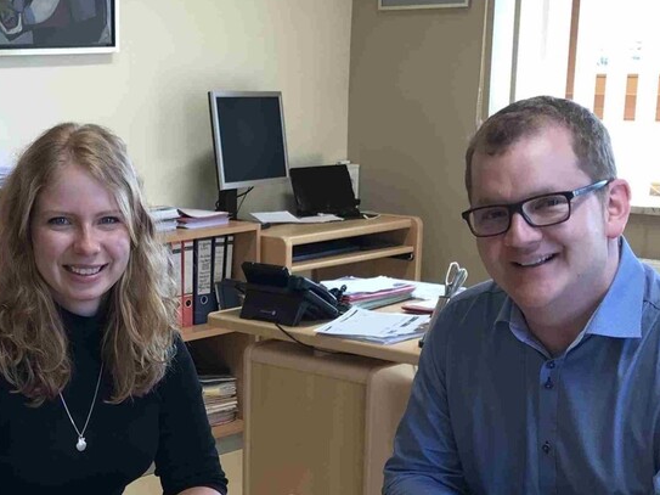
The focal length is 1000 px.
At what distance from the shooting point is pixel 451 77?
4370 mm

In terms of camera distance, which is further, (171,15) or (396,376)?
(171,15)

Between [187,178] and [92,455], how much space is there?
95.8 inches

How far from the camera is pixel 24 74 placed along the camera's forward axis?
11.0 ft

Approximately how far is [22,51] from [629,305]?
2523mm

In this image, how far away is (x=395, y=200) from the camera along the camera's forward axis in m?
4.62

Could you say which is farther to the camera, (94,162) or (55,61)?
(55,61)

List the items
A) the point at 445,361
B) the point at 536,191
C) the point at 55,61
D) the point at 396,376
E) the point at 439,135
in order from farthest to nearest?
1. the point at 439,135
2. the point at 55,61
3. the point at 396,376
4. the point at 445,361
5. the point at 536,191

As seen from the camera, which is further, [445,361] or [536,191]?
[445,361]

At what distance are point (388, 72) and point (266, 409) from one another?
2390 millimetres

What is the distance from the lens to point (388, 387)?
2.24 m

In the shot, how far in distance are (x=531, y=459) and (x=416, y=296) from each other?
1327 millimetres

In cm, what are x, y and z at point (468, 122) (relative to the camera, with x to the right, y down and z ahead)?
(60, -54, 434)

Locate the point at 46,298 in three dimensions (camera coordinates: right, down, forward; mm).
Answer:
(-448, 81, 1589)

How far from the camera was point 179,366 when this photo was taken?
5.65 ft

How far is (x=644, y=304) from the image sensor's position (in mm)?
1312

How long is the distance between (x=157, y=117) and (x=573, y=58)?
1.74 m

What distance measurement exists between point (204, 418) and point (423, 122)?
2.93 meters

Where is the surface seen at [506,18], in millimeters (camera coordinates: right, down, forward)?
(756, -980, 4285)

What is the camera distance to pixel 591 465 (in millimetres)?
1318

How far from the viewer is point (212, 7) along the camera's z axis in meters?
3.96

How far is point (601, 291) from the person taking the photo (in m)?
1.33

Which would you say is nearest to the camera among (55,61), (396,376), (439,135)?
(396,376)
